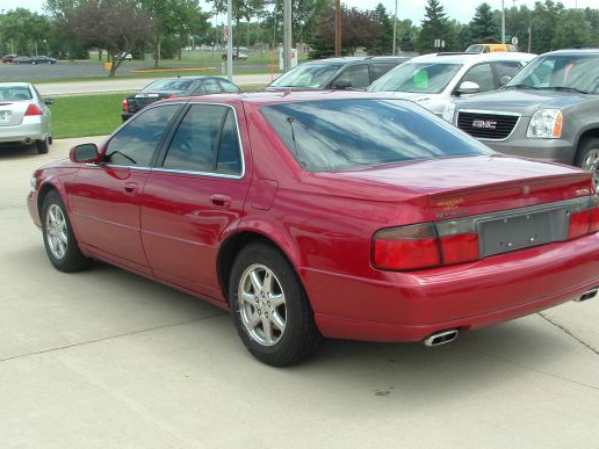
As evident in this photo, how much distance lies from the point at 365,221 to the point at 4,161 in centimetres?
1347

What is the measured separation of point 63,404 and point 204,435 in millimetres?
869

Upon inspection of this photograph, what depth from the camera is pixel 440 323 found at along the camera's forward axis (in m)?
4.21

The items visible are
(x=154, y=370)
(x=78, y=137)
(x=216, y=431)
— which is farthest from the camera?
(x=78, y=137)

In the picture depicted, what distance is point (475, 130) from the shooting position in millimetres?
10742

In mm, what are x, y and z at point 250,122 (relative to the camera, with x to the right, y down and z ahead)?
(-293, -606, 5215)

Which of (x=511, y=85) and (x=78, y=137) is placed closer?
(x=511, y=85)

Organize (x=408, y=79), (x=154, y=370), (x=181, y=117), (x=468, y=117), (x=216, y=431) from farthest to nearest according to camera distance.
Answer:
(x=408, y=79) → (x=468, y=117) → (x=181, y=117) → (x=154, y=370) → (x=216, y=431)

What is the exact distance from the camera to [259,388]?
4659 millimetres

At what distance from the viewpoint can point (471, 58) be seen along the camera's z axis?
13726 millimetres

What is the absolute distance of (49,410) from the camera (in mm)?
4395

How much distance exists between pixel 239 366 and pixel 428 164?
5.19 feet

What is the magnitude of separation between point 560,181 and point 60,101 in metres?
31.3

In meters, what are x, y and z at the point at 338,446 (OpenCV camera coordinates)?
(0.17, 0.99, 3.93)

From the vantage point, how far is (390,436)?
4.01 m

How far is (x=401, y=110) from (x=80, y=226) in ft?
8.89

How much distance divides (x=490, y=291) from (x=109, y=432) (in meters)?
1.95

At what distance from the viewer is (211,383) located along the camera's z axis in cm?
474

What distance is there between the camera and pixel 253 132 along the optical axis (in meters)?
5.15

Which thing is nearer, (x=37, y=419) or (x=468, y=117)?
(x=37, y=419)

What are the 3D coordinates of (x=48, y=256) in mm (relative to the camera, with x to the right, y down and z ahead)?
(-2221, 287, 7757)

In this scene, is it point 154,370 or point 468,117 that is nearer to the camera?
point 154,370

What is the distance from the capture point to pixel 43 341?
18.0 feet
